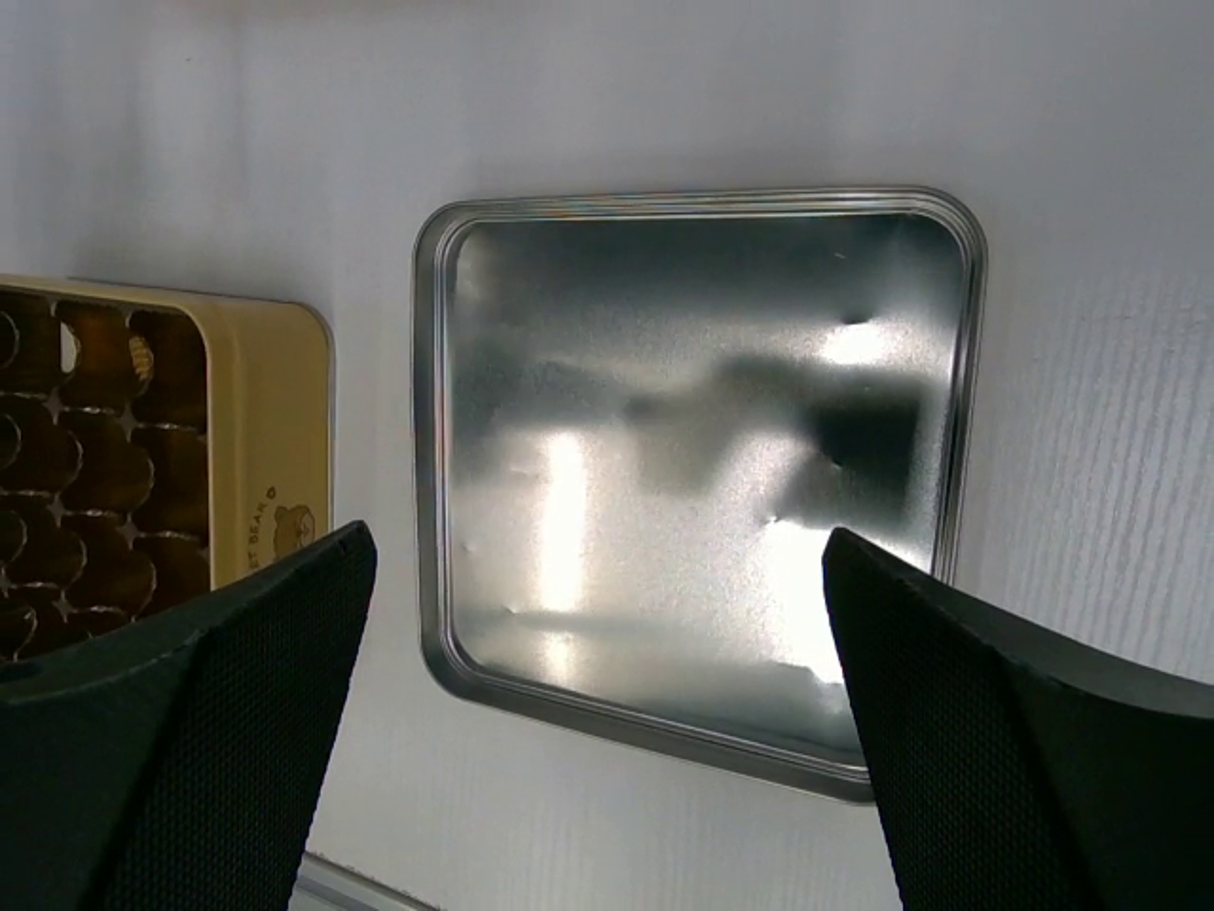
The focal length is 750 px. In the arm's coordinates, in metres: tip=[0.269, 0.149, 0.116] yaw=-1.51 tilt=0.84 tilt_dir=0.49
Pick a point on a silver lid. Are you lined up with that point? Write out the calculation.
Silver lid: at (702, 477)
Spot straight below the gripper: (733, 474)
Gap right in the image ≈ -0.010 m
Gap up in the image ≈ -0.002 m
Image right, in the arm's axes = (cos(yaw), sin(yaw)) = (cos(-1.51), sin(-1.51)) = (0.061, -0.998)
Image up, in the arm's axes = (-sin(yaw), cos(yaw)) = (0.998, 0.061)
Move = gap right × image right + gap up × image up = -0.010 × (0.061, -0.998) + (-0.002) × (0.998, 0.061) = (-0.003, 0.010) m
Target = tip + move = (0.269, 0.149) + (-0.003, 0.010) = (0.266, 0.159) m
Distance to move = √((-0.003)² + 0.010²) = 0.010 m
Lined up (within 0.02 m)? 0.010 < 0.02, so yes
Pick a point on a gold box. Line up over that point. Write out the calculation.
Gold box: at (162, 458)
Spot straight below the gripper: (733, 474)
Gap right in the image ≈ -0.210 m
Gap up in the image ≈ -0.003 m
Image right, in the arm's axes = (cos(yaw), sin(yaw)) = (cos(-1.51), sin(-1.51)) = (0.061, -0.998)
Image up, in the arm's axes = (-sin(yaw), cos(yaw)) = (0.998, 0.061)
Move = gap right × image right + gap up × image up = -0.210 × (0.061, -0.998) + (-0.003) × (0.998, 0.061) = (-0.016, 0.209) m
Target = tip + move = (0.269, 0.149) + (-0.016, 0.209) = (0.253, 0.358) m
Distance to move = √((-0.016)² + 0.209²) = 0.210 m
Lined up to begin with (within 0.02 m)? 0.210 ≥ 0.02, so no
